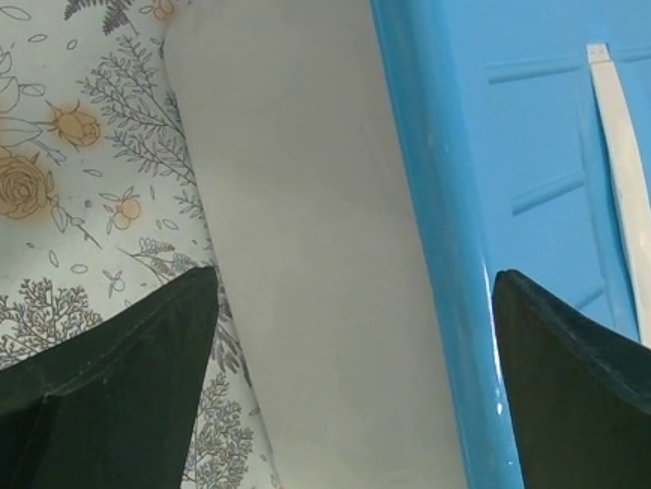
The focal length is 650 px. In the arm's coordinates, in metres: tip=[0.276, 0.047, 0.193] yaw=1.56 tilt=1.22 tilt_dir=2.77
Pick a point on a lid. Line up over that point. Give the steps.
Lid: pixel (546, 38)
Going straight down, the gripper lands at: (66, 307)
Offset right in the image ≈ 0.089 m
Offset up in the image ≈ 0.091 m
Image right, in the arm's axes = (cos(yaw), sin(yaw)) = (cos(1.56), sin(1.56)) = (0.011, 1.000)
Image up, in the arm's axes = (-sin(yaw), cos(yaw)) = (-1.000, 0.011)
Move = offset right × image right + offset up × image up = 0.089 × (0.011, 1.000) + 0.091 × (-1.000, 0.011) = (-0.090, 0.090) m
New position = tip + move = (0.276, 0.047) + (-0.090, 0.090) = (0.186, 0.137) m
Length of the move = √((-0.090)² + 0.090²) = 0.127 m
Lined up already (within 0.02 m)? 0.127 ≥ 0.02, so no
